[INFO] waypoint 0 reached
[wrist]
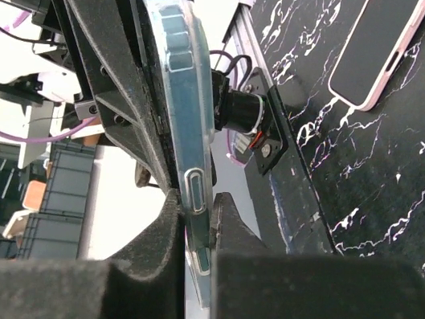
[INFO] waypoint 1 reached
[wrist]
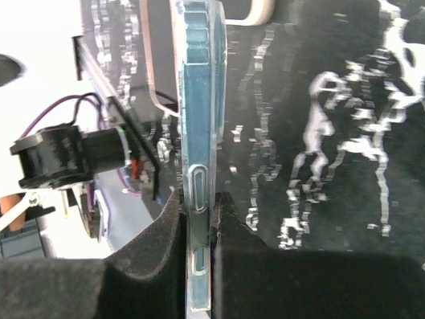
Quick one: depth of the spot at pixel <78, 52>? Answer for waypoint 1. 730 millimetres
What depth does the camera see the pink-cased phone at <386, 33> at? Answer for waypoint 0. 319 millimetres
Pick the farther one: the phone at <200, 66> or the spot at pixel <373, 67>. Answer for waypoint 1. the spot at pixel <373, 67>
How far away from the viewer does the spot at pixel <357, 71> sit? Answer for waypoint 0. 347 millimetres
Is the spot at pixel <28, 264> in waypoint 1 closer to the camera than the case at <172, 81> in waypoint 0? yep
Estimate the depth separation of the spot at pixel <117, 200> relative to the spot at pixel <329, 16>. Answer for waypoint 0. 2138 millimetres
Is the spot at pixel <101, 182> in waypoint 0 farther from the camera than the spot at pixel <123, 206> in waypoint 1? yep
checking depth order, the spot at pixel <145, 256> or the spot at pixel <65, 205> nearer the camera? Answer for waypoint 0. the spot at pixel <145, 256>
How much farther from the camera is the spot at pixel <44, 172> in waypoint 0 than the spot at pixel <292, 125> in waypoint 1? 2689 millimetres
